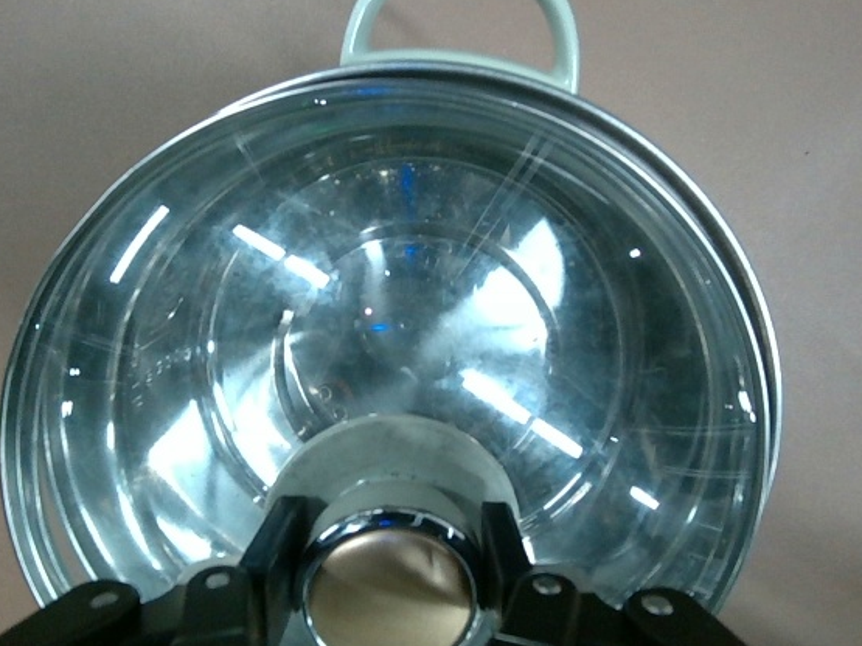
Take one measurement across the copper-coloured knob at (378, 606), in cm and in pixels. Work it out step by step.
Actual size ≈ 3.6 cm
Edges: (315, 636), (461, 568)
Size in pixels = √((461 - 315)² + (636 - 568)²) = 161 px
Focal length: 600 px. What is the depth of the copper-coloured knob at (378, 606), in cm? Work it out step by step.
Depth = focal length × actual size / size in pixels = 600 × 3.6 / 161 = 13.4 cm
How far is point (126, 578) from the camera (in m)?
0.19
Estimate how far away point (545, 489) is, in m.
0.22
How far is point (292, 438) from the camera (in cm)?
21.9
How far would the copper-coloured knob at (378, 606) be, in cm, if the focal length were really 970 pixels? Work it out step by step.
Depth = focal length × actual size / size in pixels = 970 × 3.6 / 161 = 21.7 cm
